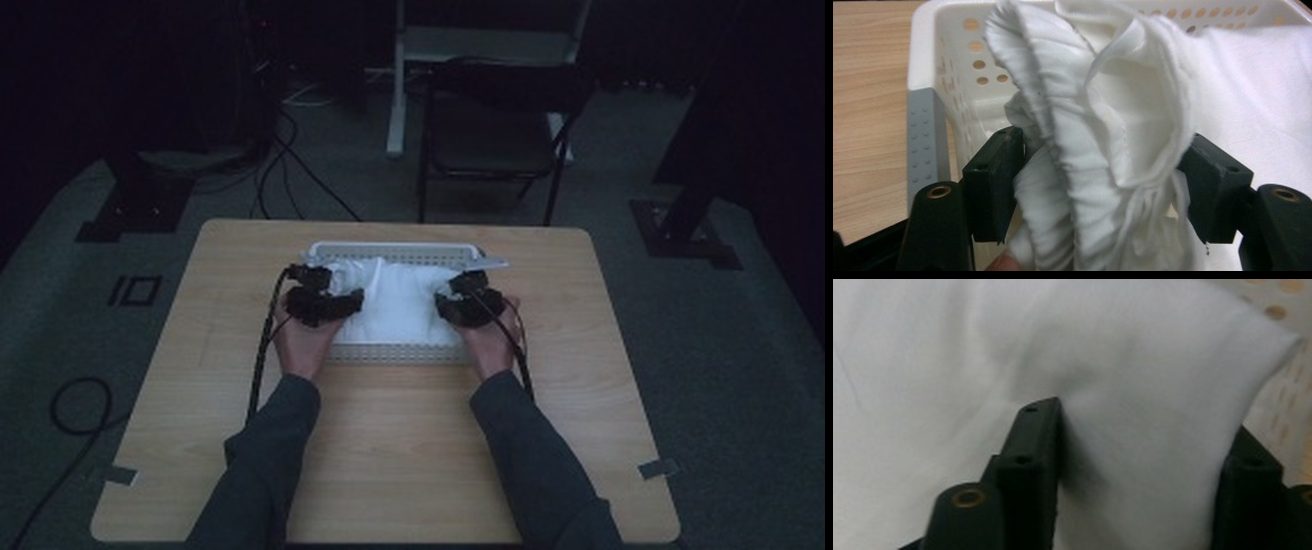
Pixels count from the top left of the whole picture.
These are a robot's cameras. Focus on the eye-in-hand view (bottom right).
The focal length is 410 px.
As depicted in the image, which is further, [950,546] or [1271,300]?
[1271,300]

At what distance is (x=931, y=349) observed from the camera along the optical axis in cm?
17.8

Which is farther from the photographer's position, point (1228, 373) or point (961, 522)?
point (1228, 373)

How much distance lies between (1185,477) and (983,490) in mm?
43

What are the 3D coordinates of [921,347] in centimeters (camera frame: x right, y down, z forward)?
(-6.6, -3.0, 18.0)

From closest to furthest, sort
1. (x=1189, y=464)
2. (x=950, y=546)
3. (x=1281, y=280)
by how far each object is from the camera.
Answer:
(x=950, y=546) → (x=1189, y=464) → (x=1281, y=280)

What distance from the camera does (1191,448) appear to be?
0.088 m

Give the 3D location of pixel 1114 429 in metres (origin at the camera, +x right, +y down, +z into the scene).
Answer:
(0.010, 0.004, 0.099)

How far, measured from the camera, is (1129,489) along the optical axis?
92mm

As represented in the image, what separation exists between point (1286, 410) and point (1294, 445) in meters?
0.028

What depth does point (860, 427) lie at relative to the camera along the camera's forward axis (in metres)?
0.187

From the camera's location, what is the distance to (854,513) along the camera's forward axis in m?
0.171

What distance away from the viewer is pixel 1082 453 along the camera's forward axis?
0.332ft

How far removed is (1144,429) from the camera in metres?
0.095

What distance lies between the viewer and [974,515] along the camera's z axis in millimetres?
66

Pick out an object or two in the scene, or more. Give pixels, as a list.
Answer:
- cloth (916, 332)

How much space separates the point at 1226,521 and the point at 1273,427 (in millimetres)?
114
